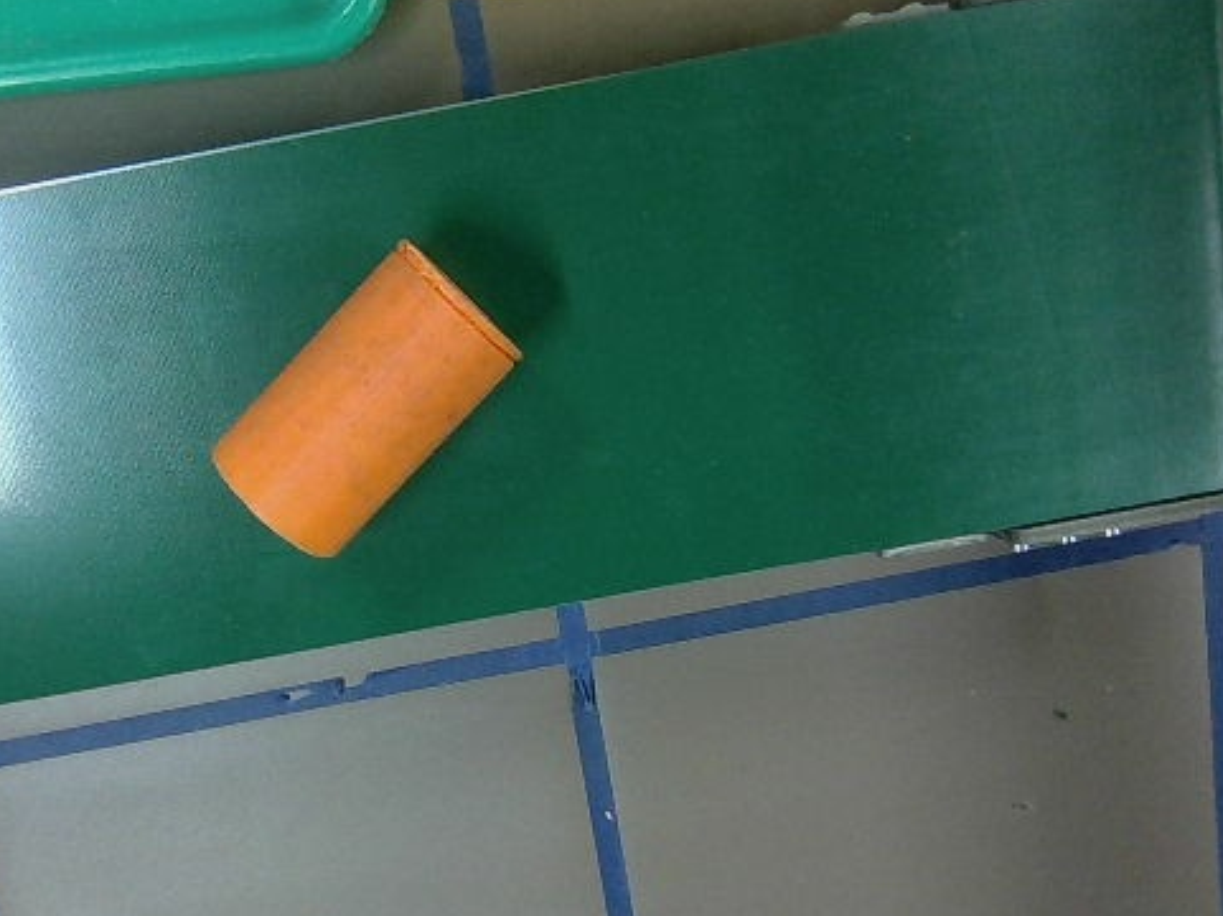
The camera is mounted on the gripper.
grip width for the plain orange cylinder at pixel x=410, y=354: 4.5 cm
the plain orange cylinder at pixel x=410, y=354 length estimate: 8.4 cm
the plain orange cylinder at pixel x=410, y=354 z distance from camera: 32.1 cm
